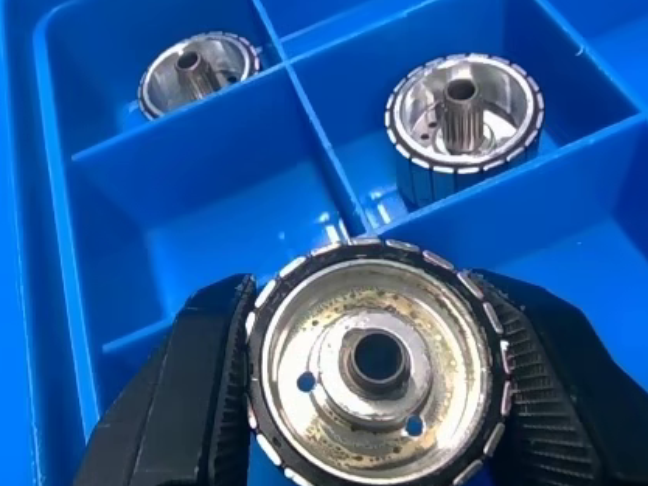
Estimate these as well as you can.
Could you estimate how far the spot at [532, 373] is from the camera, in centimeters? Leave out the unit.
8.0
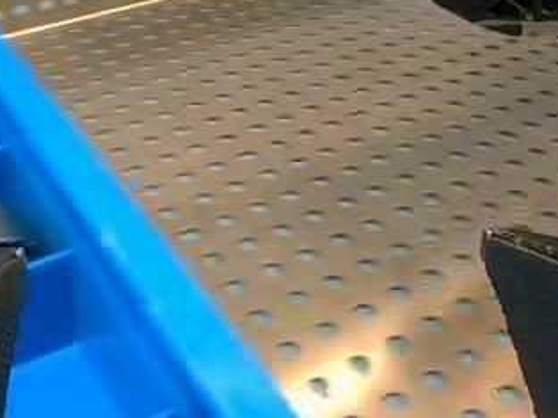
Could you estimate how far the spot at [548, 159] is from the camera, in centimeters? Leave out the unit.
30.3
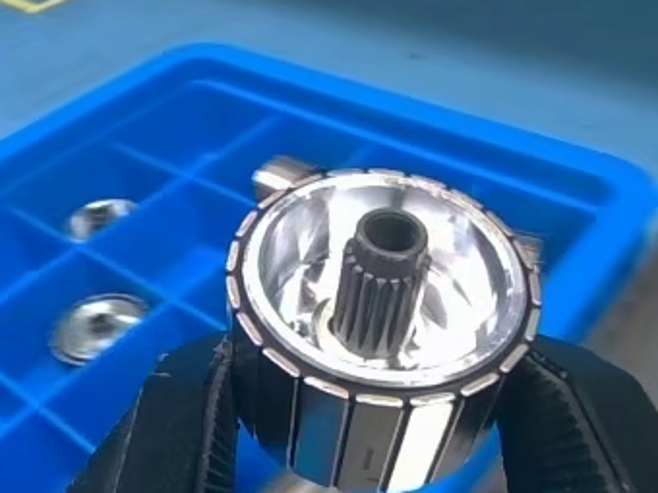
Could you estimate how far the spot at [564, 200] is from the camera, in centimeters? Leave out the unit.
28.9
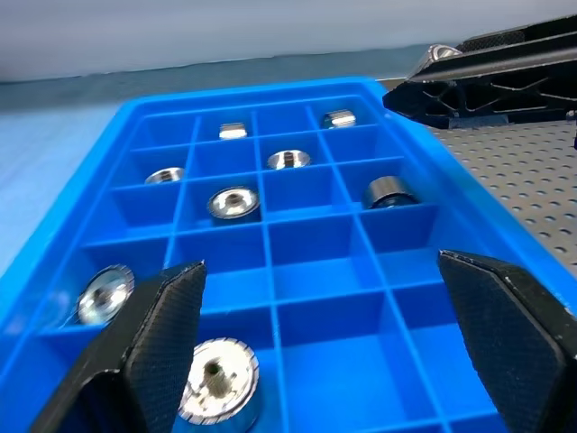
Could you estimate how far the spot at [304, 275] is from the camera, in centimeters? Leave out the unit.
21.0
